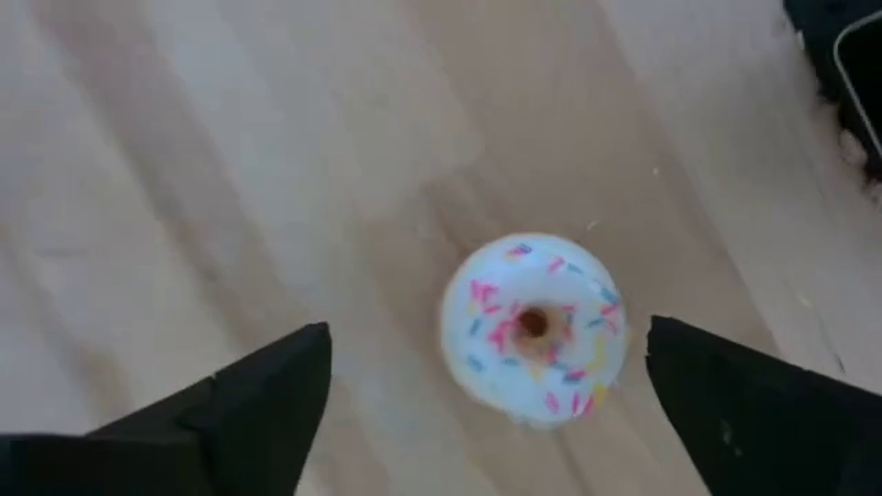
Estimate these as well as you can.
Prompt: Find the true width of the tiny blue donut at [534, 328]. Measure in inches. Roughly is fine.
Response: Approximately 2in.

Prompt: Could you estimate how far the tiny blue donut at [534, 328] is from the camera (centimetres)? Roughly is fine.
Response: Approximately 12cm.

